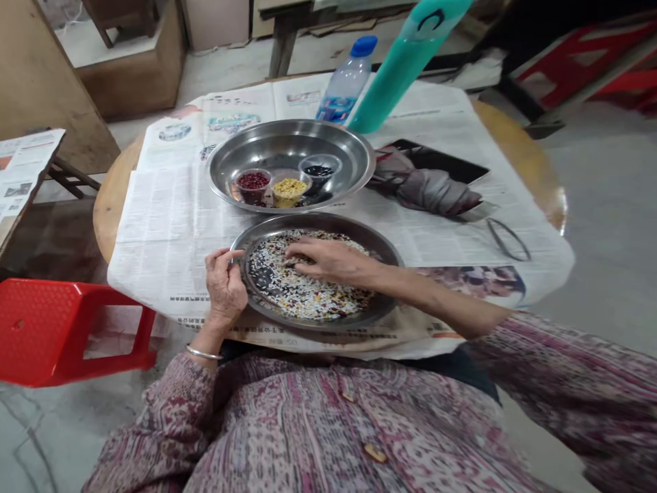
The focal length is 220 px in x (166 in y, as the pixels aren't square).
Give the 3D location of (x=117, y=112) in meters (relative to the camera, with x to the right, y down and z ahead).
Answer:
(-1.605, -1.594, 1.350)

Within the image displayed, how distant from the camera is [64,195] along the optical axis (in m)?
0.797

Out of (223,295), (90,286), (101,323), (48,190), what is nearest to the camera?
(223,295)

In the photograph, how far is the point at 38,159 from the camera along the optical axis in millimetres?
400

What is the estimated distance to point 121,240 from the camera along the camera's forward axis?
331 millimetres

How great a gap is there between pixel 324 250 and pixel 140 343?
734 millimetres

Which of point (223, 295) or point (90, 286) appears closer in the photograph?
point (223, 295)

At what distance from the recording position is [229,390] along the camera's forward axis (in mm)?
311

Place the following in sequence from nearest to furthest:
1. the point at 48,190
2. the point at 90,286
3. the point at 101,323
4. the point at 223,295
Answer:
the point at 223,295, the point at 90,286, the point at 101,323, the point at 48,190

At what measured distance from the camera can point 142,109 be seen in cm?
134.7

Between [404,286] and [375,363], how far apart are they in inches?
8.71

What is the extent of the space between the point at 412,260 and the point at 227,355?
0.370 metres

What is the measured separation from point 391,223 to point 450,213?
75mm

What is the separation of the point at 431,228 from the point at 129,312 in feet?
3.271

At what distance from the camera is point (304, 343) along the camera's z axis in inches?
14.26

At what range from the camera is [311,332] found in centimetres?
37.6

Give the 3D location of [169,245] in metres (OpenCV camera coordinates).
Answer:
(-0.278, -0.006, 0.360)

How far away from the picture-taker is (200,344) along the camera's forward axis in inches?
10.57

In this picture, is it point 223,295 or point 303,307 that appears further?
point 303,307

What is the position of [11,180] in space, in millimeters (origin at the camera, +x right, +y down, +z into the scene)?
(-965, -325, 333)

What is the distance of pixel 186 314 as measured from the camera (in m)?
0.316

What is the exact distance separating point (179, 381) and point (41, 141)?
1130 mm
